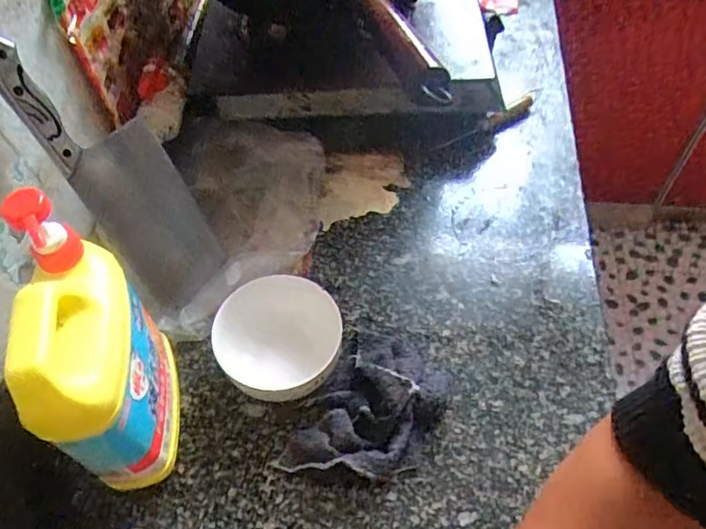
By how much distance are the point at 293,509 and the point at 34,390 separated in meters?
0.250

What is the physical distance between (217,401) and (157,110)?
351 mm

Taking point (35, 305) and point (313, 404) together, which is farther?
point (313, 404)

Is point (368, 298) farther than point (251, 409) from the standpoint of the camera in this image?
Yes

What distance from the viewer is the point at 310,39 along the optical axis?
0.676m

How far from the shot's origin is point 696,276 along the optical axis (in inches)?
61.34

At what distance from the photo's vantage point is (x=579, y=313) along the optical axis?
595 millimetres

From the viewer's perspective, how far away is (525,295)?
2.002 feet

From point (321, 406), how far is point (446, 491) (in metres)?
0.130

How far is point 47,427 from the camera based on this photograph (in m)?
0.359

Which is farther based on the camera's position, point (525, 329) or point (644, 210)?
point (644, 210)

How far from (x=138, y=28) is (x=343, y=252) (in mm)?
359

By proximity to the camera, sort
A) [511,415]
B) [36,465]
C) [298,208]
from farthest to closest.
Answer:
[298,208] > [511,415] > [36,465]

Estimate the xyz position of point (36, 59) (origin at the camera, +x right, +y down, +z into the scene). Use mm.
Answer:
(-287, -186, 506)

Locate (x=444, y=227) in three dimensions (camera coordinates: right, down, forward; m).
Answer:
(0.104, -0.043, 0.670)

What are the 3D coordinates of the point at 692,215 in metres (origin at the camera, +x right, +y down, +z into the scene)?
(0.943, -0.138, 1.665)

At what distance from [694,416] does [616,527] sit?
2.92 inches

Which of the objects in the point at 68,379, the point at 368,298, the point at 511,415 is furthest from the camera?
the point at 368,298

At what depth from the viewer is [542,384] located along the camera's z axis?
551 millimetres

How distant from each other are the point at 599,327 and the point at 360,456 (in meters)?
0.273

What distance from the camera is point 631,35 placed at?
127.1cm

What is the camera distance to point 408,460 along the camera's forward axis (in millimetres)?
510

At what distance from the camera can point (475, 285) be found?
0.617 meters
